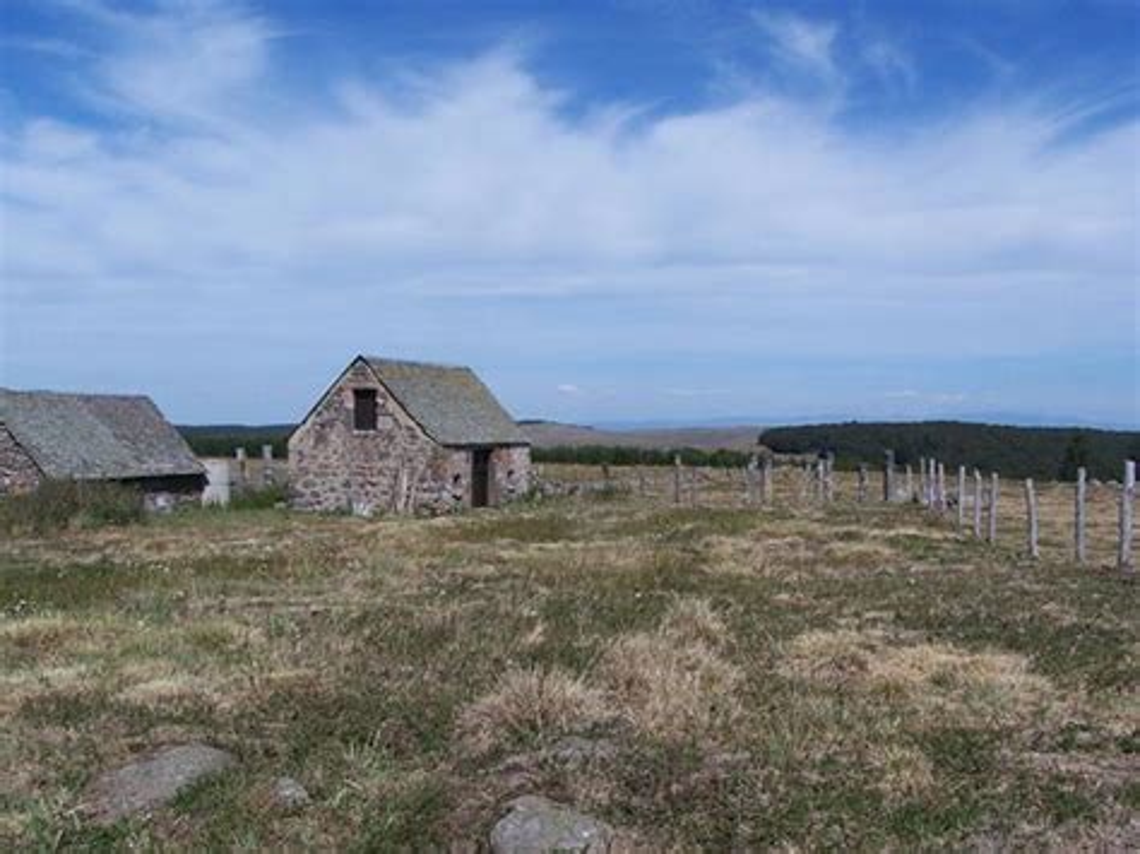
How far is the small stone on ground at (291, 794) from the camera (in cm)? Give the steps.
Edges: (273, 794), (309, 794)
Real size ≈ 21.2 cm
Apparent size = 309 - 273 = 36 px
Focal length ≈ 1230 px
Distance = focal length × real size / apparent size = 1230 × 21.2 / 36 = 724.3 cm
